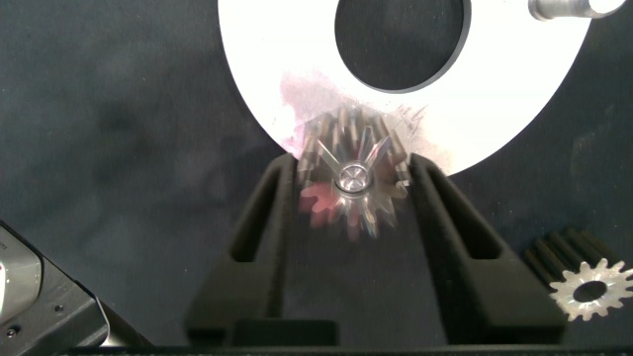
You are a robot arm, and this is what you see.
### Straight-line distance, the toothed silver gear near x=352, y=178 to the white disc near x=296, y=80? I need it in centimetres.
4.8 cm

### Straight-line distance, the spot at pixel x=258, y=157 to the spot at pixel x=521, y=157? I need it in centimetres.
12.2 cm

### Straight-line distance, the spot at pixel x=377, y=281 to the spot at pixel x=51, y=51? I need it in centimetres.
19.0 cm

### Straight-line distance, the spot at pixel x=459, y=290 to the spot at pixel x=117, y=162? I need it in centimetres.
15.8 cm

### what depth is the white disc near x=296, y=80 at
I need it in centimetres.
12.9 cm

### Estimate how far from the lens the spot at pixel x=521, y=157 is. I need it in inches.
5.8 in

